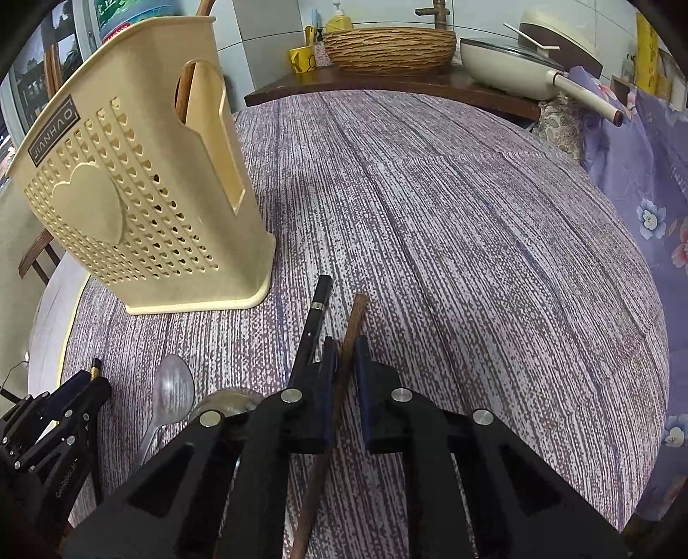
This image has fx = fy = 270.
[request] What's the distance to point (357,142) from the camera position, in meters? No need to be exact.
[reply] 0.27
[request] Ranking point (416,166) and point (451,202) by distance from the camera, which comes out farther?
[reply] point (416,166)
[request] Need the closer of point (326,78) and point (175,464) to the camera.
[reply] point (175,464)
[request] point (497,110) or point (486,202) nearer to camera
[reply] point (486,202)
